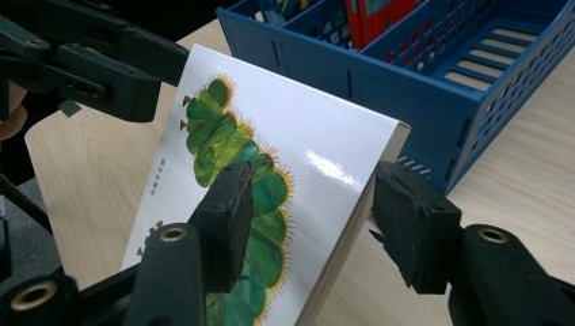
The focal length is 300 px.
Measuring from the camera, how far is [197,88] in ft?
0.525

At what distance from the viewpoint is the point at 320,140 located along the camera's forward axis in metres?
0.099

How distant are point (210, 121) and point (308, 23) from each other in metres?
0.167

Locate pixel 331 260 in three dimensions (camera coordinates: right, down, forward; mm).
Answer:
(15, 33, 100)

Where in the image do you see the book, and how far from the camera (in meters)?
[284,135], 0.109 meters

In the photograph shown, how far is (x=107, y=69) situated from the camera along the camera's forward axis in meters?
0.122

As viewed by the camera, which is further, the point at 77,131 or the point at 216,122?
the point at 77,131

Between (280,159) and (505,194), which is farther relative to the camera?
(505,194)

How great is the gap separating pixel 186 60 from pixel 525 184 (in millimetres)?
249

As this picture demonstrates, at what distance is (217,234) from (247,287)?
6.4cm

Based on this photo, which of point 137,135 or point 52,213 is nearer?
point 52,213

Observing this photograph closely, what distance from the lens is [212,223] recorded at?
0.067m

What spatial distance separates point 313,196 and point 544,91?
0.285 metres

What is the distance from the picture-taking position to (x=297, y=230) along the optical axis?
4.10 inches

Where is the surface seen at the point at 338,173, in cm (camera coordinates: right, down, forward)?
(1.6, 0.3, 9.5)

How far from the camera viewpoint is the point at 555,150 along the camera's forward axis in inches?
8.85

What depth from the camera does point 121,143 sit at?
34.1cm

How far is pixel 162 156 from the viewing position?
0.178 metres
